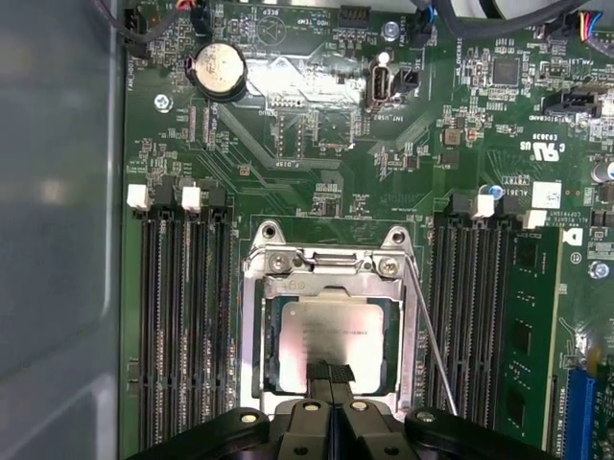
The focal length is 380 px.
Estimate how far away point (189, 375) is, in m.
0.166
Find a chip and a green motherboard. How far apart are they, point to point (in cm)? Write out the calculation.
Chip: pixel (506, 67), depth ~ 16.7 cm
Green motherboard: pixel (301, 153), depth ~ 16.5 cm
Difference across the image ~ 9.9 cm
Depth difference = 16.7 - 16.5 = 0.2 cm
Distance = sqrt(difference across the image**2 + depth difference**2) = sqrt(9.9**2 + 0.2**2) = 9.9 cm
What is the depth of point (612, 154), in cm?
17.1
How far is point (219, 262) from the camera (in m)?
0.164
